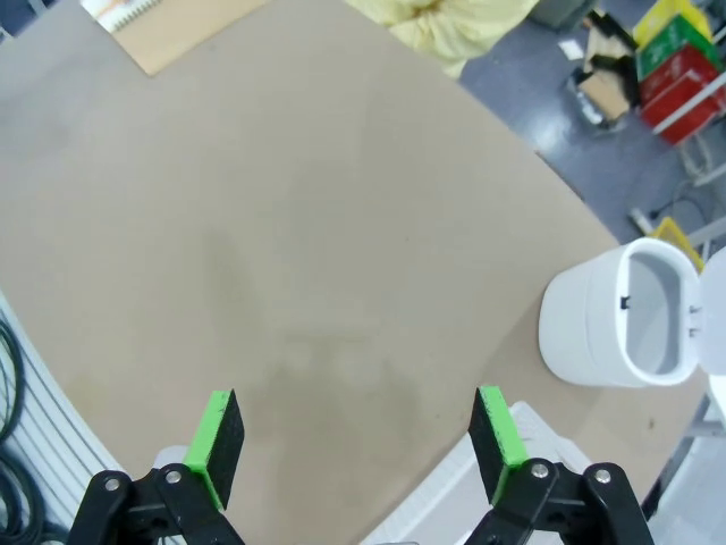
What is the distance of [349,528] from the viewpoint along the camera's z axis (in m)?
0.367

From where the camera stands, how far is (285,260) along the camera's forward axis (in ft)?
1.354

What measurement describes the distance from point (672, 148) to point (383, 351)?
2.224 meters

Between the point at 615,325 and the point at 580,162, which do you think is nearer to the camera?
the point at 615,325

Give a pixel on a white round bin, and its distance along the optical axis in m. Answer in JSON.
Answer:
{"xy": [618, 312], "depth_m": 0.300}

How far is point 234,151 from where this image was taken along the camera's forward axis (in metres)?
0.429

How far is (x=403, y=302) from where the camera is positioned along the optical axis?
0.418 m

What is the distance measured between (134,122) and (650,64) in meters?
2.346

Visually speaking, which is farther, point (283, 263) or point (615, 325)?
point (283, 263)

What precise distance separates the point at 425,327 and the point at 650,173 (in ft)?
6.226

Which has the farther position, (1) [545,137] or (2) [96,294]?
(1) [545,137]

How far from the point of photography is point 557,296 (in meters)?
0.399

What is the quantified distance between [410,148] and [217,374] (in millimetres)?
322

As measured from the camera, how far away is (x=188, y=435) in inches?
14.49

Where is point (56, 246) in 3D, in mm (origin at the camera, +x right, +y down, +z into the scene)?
(-356, -41, 385)

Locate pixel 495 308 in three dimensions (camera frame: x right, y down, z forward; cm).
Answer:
(14.2, 2.8, 42.8)

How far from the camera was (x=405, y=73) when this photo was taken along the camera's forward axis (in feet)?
1.557

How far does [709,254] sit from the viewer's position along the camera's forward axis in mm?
1560
